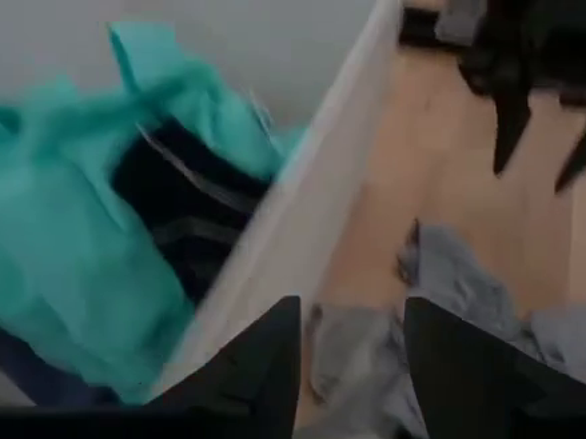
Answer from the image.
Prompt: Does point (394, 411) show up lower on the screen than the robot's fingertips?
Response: Yes.

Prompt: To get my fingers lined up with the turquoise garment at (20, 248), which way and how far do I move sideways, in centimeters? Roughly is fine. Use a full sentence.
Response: The lateral move that lines the hand up with the turquoise garment at (20, 248) is 18 cm to the left.

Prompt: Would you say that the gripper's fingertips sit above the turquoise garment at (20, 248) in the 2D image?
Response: No.

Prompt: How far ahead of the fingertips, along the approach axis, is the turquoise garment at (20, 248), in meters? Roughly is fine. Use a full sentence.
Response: The fingertips would come level with the turquoise garment at (20, 248) after a forward move of 0.13 m.

